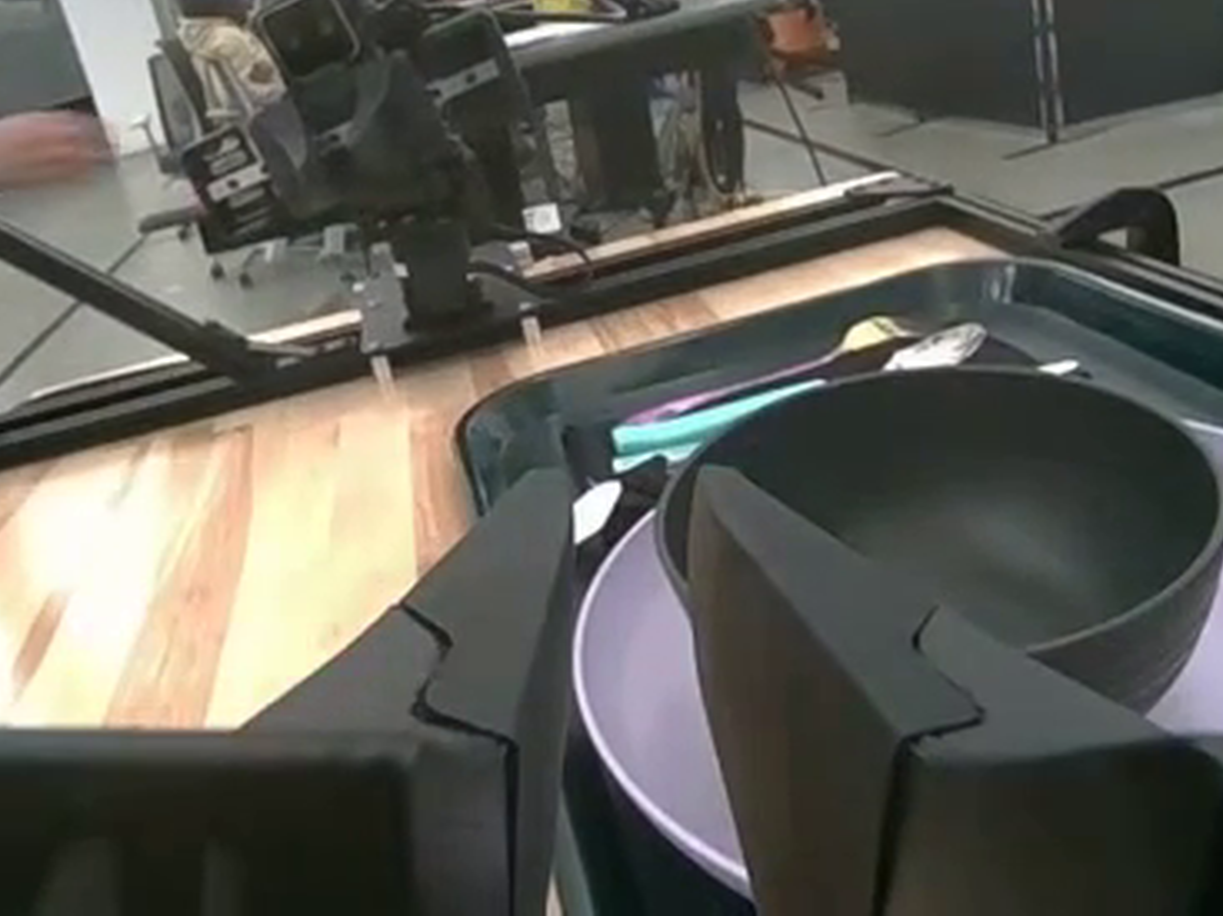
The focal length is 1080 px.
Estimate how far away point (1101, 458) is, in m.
0.323
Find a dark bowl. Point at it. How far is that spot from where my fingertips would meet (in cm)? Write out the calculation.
Where the fingertips would meet: at (630, 507), depth: about 10.9 cm
Dark bowl: at (1004, 481), depth: about 34.8 cm
Forward = object depth - fingertip depth = 34.8 - 10.9 = 23.9 cm
Right of the fingertips: about 14.4 cm
Down from the fingertips: about 3.3 cm
Straight-line distance = sqrt(forward^2 + right^2 + down^2) = sqrt(23.9^2 + 14.4^2 + 3.3^2) = 28.1 cm
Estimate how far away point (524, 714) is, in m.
0.065
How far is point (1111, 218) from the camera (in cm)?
64.1
